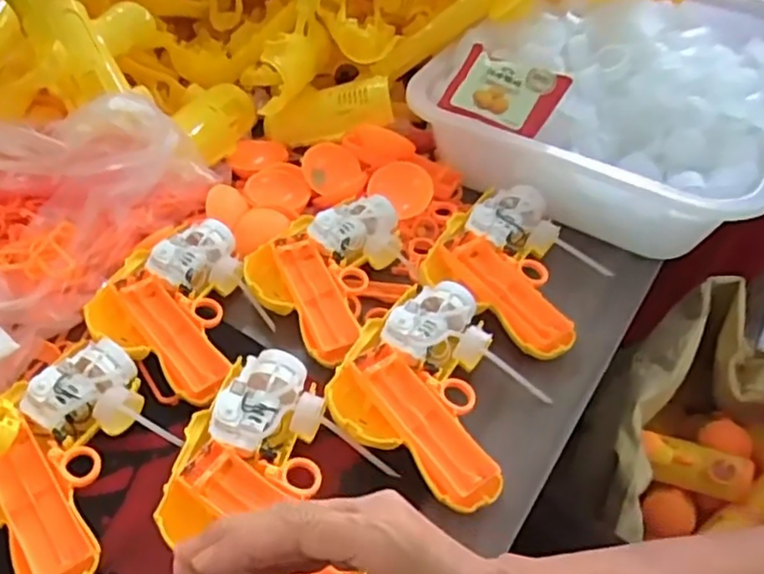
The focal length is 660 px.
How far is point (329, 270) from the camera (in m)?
0.50
